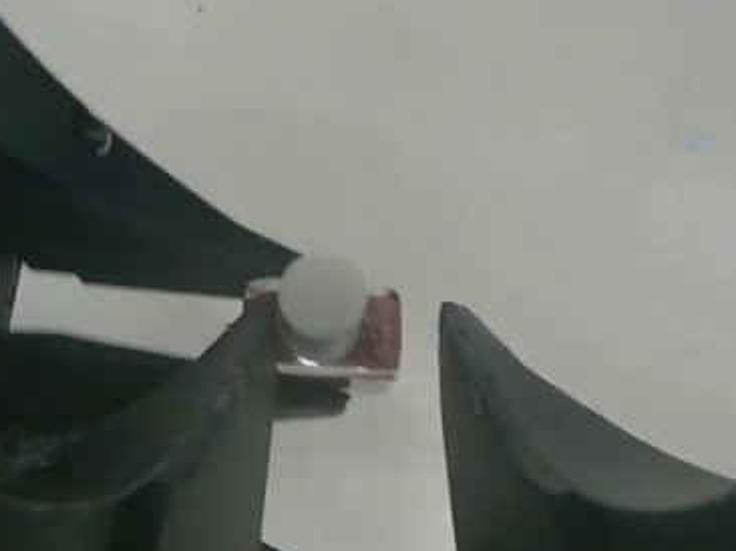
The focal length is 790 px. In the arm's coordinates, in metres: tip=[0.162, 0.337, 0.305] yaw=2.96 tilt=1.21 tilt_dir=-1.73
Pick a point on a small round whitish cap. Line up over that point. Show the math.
Small round whitish cap: pixel (324, 292)
Spot straight below the gripper: (356, 324)
Gap right in the image ≈ -0.005 m
Gap up in the image ≈ 0.003 m
Image right, in the arm's axes = (cos(yaw), sin(yaw)) = (cos(2.96), sin(2.96)) = (-0.984, 0.181)
Image up, in the arm's axes = (-sin(yaw), cos(yaw)) = (-0.181, -0.984)
Move = gap right × image right + gap up × image up = -0.005 × (-0.984, 0.181) + 0.003 × (-0.181, -0.984) = (0.004, -0.004) m
Target = tip + move = (0.162, 0.337) + (0.004, -0.004) = (0.166, 0.333) m
Distance to move = √(0.004² + (-0.004)²) = 0.006 m
Lined up to begin with (within 0.02 m)? 0.006 < 0.02, so yes
